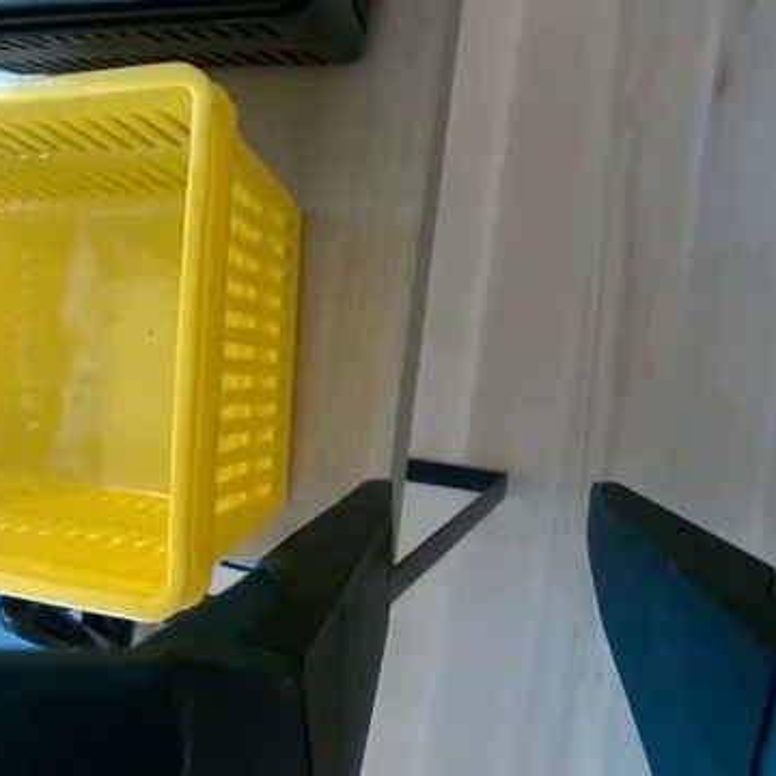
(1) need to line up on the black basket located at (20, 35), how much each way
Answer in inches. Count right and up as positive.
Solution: (-4.9, 3.3)
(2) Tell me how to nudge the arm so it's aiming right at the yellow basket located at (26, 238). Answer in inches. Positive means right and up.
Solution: (-5.8, 1.0)
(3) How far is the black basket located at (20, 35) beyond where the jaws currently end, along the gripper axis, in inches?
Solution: 4.4
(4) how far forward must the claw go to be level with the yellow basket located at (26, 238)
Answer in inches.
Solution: 5.3
